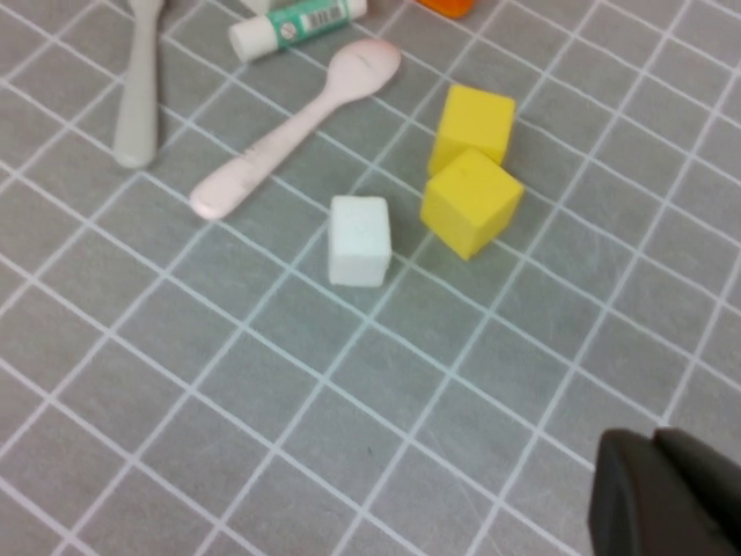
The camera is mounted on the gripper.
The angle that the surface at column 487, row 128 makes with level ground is 2 deg.
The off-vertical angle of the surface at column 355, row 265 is 0 deg.
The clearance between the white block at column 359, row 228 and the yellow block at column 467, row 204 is 0.024 m.
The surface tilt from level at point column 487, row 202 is 2 deg.
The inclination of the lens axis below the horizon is 64 deg.
